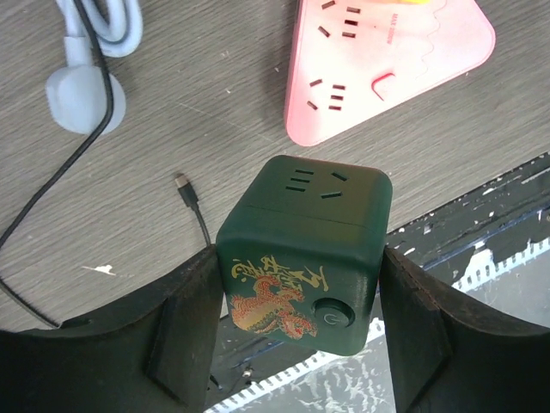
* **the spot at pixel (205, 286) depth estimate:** 12 cm
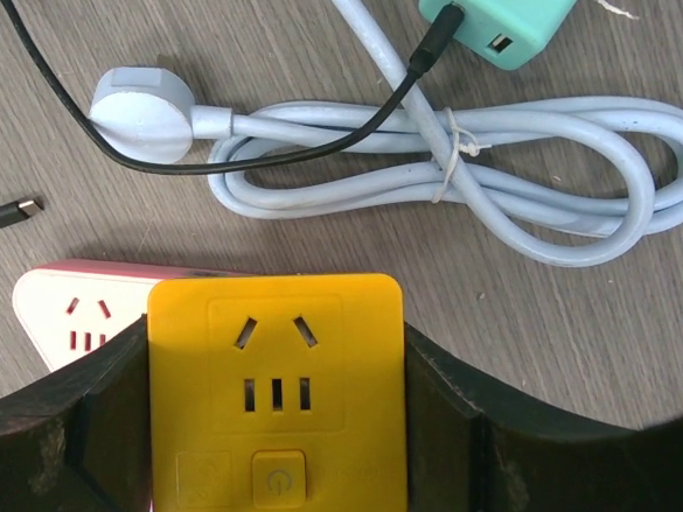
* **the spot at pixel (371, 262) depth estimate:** 21 cm
